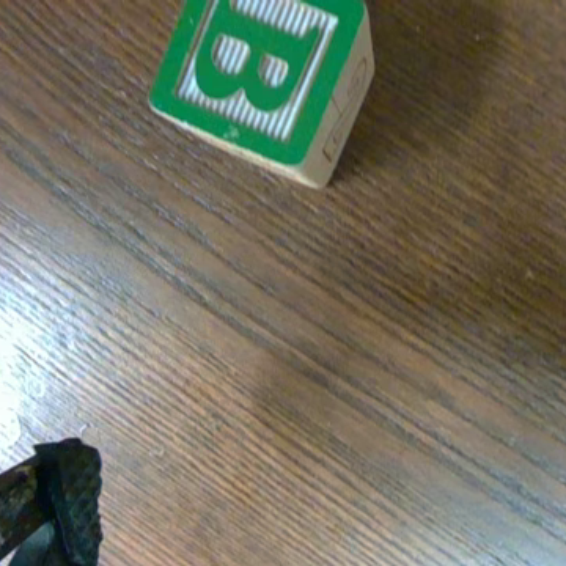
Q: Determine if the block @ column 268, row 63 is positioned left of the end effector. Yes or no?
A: yes
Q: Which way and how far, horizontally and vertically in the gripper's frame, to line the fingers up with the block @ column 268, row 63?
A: left: 0.5 inches, up: 2.7 inches
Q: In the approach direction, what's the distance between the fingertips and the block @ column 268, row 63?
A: 0.9 inches
